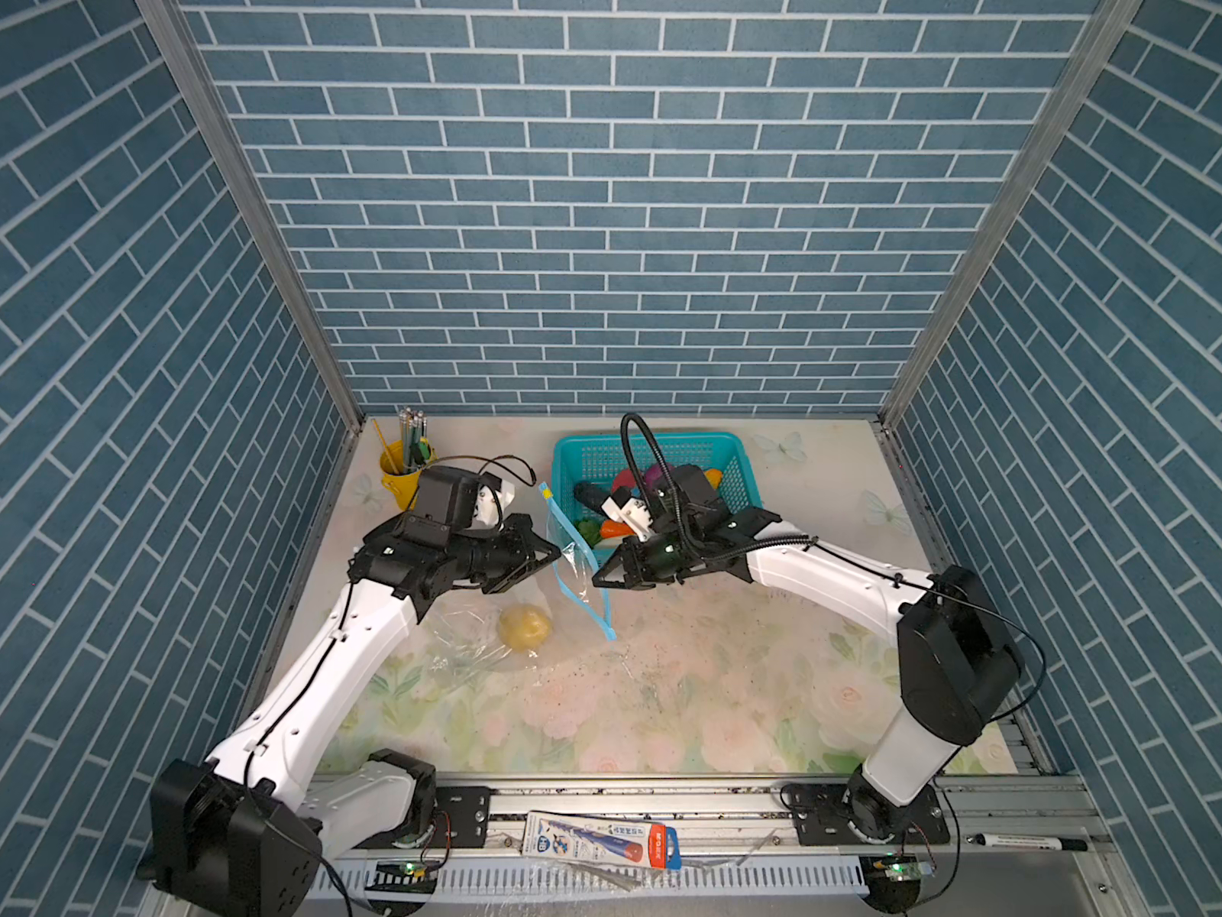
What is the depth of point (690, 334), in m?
1.105
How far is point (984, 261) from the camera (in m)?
0.964
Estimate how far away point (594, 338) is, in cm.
111.2
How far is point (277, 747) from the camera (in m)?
0.412
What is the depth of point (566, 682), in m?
0.871
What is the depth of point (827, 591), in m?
0.551
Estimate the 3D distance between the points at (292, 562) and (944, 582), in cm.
103.7
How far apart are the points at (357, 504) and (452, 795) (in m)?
0.566
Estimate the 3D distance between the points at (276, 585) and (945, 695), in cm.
99.3
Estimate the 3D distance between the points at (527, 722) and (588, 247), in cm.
76.9
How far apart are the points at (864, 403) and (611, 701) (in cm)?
85.3
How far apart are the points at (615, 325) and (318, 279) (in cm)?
54.4
